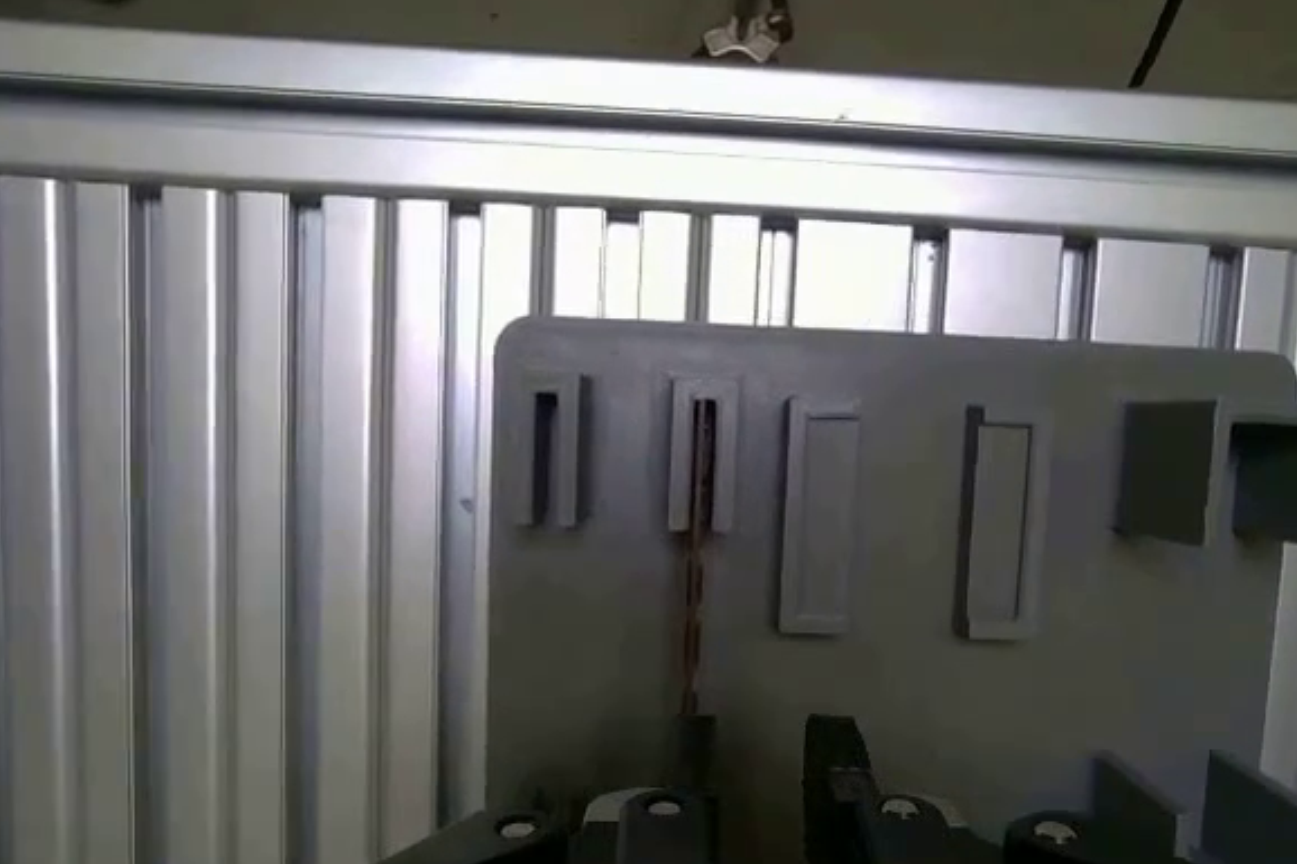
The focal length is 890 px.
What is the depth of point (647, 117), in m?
0.222
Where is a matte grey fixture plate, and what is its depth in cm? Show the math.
Pixel: (1143, 656)
Edge pixels: (490, 623), (1268, 660)
Apparent size = √((1268 − 490)² + (660 − 623)²) = 779 px
Physical size ≈ 20.5 cm
Depth = focal length × physical size / apparent size = 890 × 20.5 / 779 = 23.4 cm
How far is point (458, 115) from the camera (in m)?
0.222
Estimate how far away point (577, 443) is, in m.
0.207
